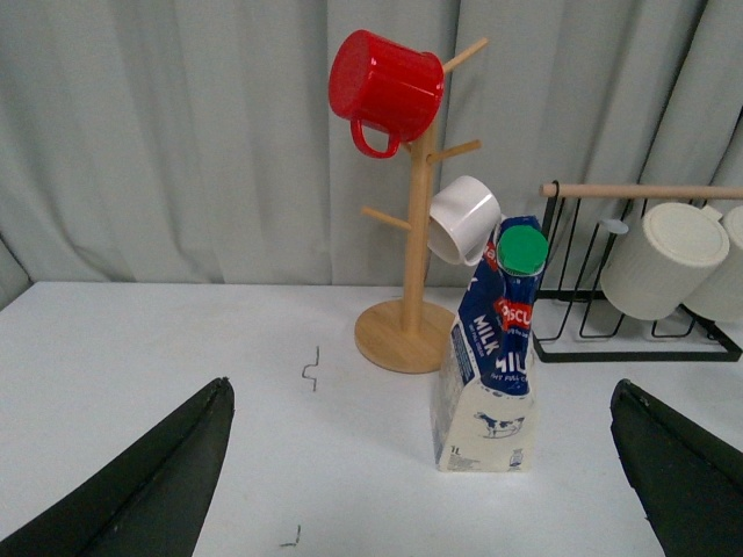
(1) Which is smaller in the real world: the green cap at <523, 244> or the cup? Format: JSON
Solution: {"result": "green cap"}
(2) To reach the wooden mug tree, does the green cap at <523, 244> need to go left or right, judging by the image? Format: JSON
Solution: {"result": "left"}
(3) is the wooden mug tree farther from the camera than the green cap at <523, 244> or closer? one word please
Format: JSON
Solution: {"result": "farther"}
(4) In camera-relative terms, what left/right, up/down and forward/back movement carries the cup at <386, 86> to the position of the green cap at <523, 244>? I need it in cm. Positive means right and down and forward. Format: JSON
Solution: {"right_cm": 8.4, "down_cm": 12.2, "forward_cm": -5.3}
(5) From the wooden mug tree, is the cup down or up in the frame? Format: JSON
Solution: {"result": "up"}
